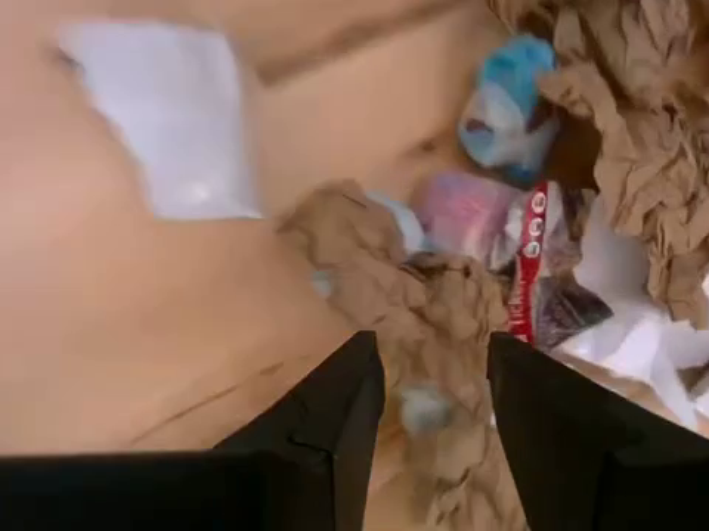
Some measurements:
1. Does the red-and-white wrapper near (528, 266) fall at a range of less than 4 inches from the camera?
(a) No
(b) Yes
a
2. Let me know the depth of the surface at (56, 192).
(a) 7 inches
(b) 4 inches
a
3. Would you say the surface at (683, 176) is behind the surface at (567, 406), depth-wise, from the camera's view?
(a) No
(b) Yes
b
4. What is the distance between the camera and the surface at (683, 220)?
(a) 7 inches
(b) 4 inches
a
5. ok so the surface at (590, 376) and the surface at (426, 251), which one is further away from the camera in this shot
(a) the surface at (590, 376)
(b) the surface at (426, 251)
a
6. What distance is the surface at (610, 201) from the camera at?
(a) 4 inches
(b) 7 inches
b
